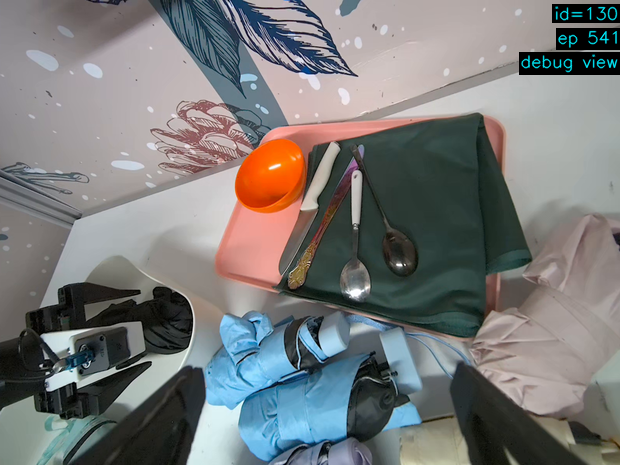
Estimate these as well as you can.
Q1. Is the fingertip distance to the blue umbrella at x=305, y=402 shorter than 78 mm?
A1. nope

